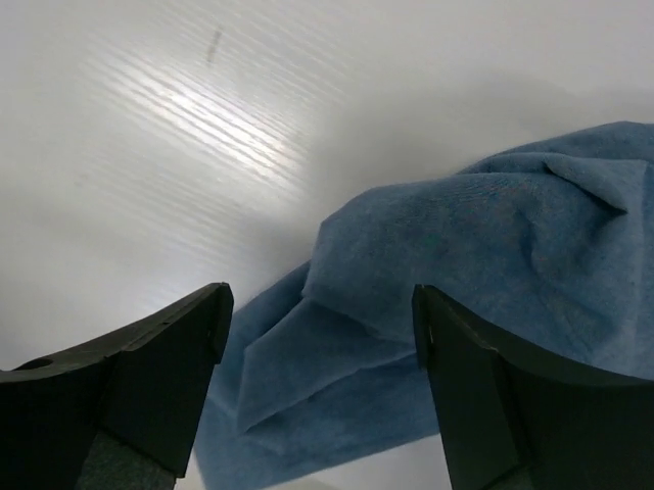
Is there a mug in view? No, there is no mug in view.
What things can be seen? A blue cloth, a pale surface and two dark gripper fingers can be seen.
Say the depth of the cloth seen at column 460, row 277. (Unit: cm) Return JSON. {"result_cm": 15.6}
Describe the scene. A rumpled blue cloth lies on a smooth, pale surface that reflects a patch of light. Two dark gripper fingers reach in from the bottom corners, partly in front of the cloth.
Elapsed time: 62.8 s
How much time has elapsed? The elapsed time is 62.8 s.
